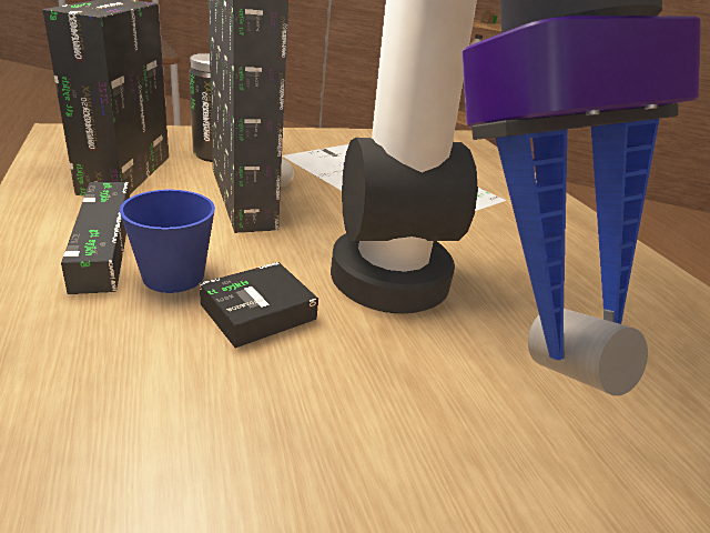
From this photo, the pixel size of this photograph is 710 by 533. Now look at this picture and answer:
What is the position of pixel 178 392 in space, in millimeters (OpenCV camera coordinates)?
(-135, 96, 400)

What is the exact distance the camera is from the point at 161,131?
2.463 feet

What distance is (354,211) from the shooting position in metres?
0.498

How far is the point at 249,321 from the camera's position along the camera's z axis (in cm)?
44.4

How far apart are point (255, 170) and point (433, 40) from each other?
250mm

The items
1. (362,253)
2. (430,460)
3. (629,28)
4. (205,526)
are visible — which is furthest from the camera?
(362,253)

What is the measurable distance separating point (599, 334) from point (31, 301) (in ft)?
1.522

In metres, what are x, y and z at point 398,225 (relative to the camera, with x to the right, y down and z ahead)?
(0.040, -0.037, 0.483)

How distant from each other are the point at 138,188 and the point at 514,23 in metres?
0.591

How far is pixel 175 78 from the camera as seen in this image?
7.317ft

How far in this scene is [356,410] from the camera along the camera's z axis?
406 mm

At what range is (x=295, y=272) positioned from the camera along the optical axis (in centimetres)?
56.3

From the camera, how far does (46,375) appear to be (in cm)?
39.9

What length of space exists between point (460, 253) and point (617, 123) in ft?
1.331

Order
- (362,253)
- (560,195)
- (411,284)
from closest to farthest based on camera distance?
(560,195), (411,284), (362,253)

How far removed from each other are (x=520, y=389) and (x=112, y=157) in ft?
1.712

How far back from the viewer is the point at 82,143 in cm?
62.1

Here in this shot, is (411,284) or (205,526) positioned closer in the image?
(205,526)

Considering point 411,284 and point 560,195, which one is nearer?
point 560,195

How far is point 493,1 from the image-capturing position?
252.0 centimetres

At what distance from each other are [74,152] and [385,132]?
0.394m

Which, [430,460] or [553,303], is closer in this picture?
[553,303]

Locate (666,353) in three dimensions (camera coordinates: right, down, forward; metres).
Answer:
(0.304, 0.085, 0.514)
